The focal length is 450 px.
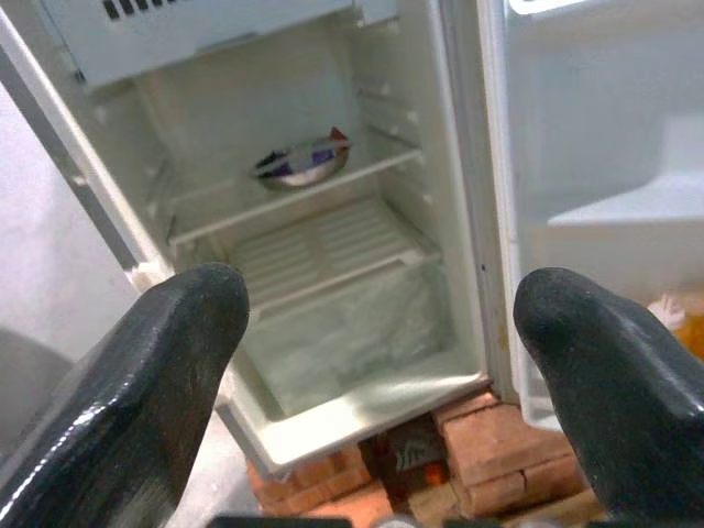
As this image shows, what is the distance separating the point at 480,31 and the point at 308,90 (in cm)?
47.5

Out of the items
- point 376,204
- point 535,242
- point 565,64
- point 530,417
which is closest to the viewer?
point 565,64

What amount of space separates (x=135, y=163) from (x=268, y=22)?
0.829 ft

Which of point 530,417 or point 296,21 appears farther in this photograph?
point 530,417

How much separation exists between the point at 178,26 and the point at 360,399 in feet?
2.107

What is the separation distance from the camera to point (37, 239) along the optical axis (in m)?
0.907

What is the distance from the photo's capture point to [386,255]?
733 mm

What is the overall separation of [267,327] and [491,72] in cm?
49.2

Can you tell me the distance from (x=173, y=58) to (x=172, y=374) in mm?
536

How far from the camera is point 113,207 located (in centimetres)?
48.7

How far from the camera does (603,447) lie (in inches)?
2.92

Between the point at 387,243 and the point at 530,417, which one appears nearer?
the point at 530,417

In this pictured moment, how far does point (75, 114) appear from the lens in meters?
0.457

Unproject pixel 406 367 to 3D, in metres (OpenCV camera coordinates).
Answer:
(0.099, 0.201, 0.848)

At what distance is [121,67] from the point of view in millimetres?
498

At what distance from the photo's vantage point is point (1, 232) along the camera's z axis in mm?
883

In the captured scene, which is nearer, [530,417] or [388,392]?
[530,417]

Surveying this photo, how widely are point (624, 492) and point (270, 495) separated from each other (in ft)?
2.802

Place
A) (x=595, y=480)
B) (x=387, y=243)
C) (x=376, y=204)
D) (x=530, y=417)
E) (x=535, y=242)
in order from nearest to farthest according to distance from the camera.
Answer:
(x=595, y=480) < (x=535, y=242) < (x=530, y=417) < (x=387, y=243) < (x=376, y=204)

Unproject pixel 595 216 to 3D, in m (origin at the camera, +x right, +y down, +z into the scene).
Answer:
(0.250, -0.047, 0.459)

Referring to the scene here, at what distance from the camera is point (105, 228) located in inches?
19.39

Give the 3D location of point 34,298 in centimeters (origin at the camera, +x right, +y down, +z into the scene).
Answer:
(-69.3, 8.0, 96.3)

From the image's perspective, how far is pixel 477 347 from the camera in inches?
29.67
